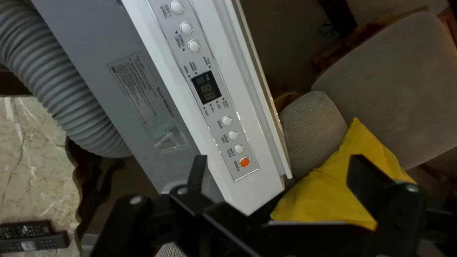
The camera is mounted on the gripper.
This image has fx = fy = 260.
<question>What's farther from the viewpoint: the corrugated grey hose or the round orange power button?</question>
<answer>corrugated grey hose</answer>
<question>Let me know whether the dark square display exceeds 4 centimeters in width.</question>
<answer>No.</answer>
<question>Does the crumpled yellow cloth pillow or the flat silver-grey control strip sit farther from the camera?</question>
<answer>crumpled yellow cloth pillow</answer>
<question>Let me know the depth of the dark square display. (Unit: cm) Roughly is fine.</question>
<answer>36</answer>
